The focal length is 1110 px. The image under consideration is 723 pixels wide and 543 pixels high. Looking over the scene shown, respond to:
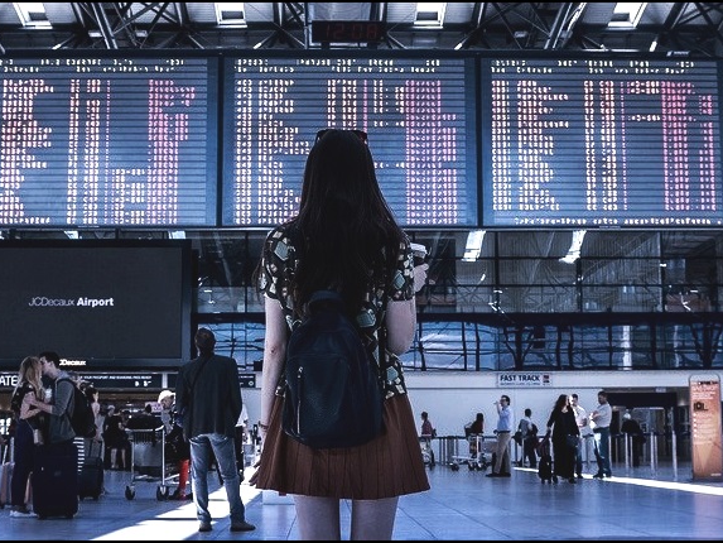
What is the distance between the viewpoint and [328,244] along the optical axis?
2622 millimetres

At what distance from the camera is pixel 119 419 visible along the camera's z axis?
2650cm

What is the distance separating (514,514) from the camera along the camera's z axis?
1070 cm

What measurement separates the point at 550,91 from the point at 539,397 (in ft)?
77.1

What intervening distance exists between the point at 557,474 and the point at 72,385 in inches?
401

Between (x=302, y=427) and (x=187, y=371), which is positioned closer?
(x=302, y=427)

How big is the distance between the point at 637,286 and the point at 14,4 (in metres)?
22.0

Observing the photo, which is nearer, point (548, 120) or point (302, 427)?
point (302, 427)

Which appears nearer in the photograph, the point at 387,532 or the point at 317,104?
the point at 387,532

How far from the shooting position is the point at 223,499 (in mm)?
13459

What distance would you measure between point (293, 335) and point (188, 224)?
7.80m

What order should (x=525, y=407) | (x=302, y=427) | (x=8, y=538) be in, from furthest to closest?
(x=525, y=407)
(x=8, y=538)
(x=302, y=427)

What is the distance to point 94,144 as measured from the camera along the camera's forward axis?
10.3 metres

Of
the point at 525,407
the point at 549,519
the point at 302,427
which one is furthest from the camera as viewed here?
the point at 525,407

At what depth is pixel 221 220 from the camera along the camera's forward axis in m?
10.2

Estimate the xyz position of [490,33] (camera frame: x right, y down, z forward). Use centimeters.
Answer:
(277, -512, 2394)

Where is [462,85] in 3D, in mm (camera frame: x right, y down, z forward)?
(954, -1759, 10503)

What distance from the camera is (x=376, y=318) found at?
2.63m

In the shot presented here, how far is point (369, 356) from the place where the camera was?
254 centimetres

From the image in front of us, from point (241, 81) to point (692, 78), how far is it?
4.28 meters

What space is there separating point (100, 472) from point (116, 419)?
1264 cm

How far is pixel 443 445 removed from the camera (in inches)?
1237

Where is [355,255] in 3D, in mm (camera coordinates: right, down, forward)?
(-15, -37, 2607)
